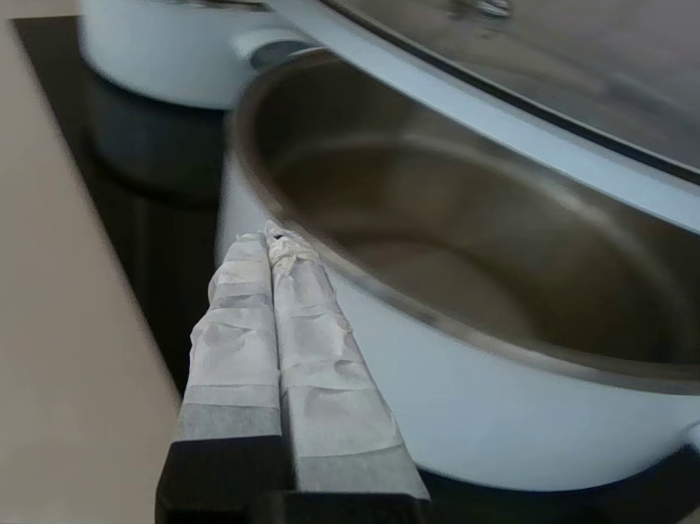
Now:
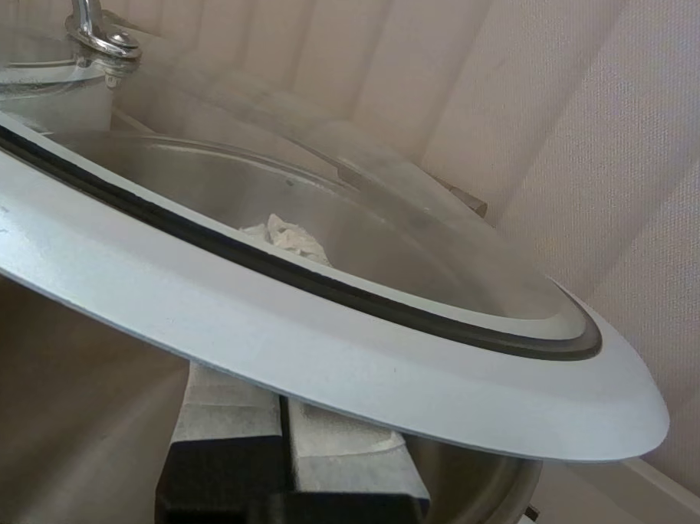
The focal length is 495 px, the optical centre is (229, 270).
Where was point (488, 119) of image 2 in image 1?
out of view
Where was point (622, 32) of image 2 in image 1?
out of view
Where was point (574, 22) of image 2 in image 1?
out of view
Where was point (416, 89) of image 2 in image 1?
out of view
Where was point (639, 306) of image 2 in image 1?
out of view
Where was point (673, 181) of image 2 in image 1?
out of view
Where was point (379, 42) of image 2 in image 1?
out of view
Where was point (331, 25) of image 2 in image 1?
out of view
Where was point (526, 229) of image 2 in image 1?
out of view
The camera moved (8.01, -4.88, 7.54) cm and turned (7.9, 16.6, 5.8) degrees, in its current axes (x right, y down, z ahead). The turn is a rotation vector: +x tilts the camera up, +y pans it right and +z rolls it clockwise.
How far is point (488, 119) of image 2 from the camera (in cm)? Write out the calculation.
In image 1: out of view, so can't triangulate
Depth by eye ≈ 34.6 cm
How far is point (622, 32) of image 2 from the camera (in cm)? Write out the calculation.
In image 1: out of view, so can't triangulate
Depth by eye ≈ 28.5 cm
